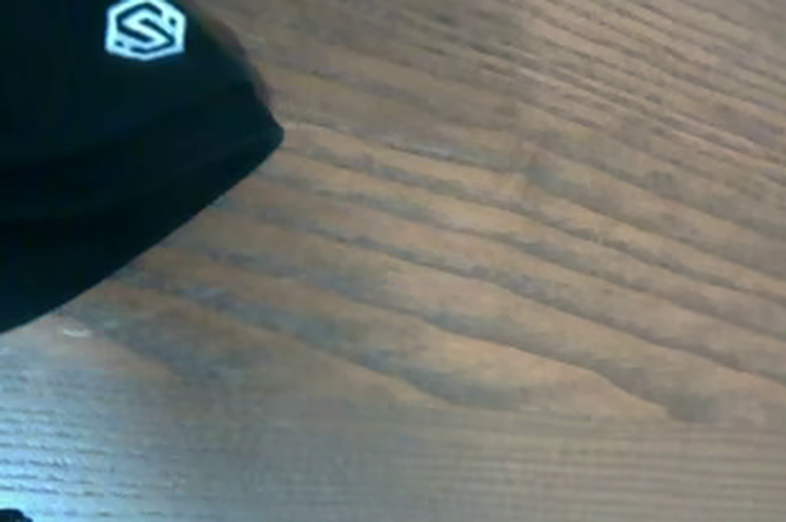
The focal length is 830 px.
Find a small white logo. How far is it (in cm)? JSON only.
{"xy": [143, 19], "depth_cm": 19.0}
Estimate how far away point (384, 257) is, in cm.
23.0
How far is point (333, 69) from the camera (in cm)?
22.1
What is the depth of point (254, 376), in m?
0.217
